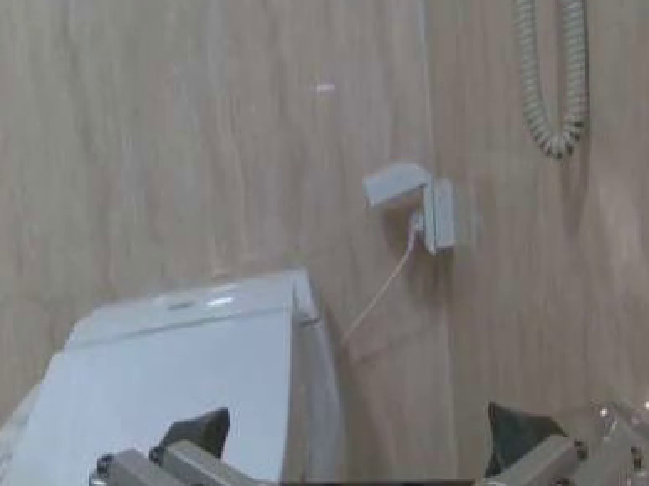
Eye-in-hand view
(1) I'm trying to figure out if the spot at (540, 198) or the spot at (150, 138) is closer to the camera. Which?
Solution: the spot at (540, 198)
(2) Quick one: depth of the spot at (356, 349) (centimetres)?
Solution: 116.1 centimetres
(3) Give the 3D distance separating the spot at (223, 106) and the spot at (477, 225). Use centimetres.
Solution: 57.3 centimetres
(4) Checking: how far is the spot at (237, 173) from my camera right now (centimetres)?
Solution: 114.8 centimetres
